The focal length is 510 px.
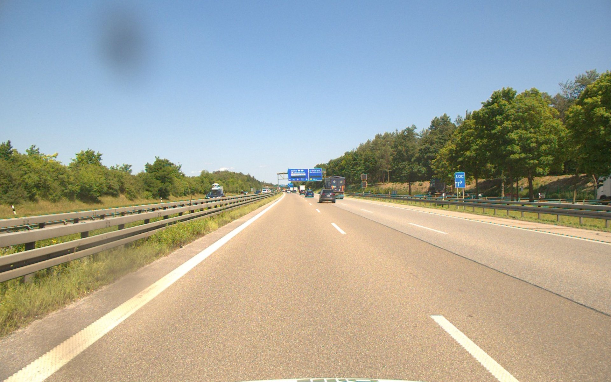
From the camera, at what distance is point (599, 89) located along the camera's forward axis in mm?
35422

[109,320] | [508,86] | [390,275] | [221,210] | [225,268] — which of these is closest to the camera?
[109,320]

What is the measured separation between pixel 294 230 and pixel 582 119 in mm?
26710

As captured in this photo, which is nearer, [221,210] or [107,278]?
[107,278]

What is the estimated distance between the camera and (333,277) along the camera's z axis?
8.96 metres

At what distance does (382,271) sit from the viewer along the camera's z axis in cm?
965

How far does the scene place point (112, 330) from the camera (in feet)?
18.0

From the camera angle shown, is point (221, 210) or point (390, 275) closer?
point (390, 275)

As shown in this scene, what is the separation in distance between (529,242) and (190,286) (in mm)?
10774

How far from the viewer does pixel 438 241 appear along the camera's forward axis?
15433 mm

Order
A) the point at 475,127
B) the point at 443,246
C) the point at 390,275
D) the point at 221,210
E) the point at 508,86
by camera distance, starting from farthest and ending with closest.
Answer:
the point at 475,127, the point at 508,86, the point at 221,210, the point at 443,246, the point at 390,275

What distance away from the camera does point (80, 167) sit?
255ft

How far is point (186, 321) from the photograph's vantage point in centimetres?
584

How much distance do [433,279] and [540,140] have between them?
44.3 metres

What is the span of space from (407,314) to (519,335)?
1.34 meters

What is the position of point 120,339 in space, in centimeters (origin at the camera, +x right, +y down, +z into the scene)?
(-189, 143, 509)

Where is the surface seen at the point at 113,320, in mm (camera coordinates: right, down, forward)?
(-2269, 1452, 5925)

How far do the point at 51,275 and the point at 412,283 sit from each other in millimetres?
5409

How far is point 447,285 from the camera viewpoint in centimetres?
826

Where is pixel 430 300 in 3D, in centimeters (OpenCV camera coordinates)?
(165, 148, 708)

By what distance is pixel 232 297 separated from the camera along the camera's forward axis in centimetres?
714

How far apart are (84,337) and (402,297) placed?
4146 millimetres

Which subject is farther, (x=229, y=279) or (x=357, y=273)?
(x=357, y=273)
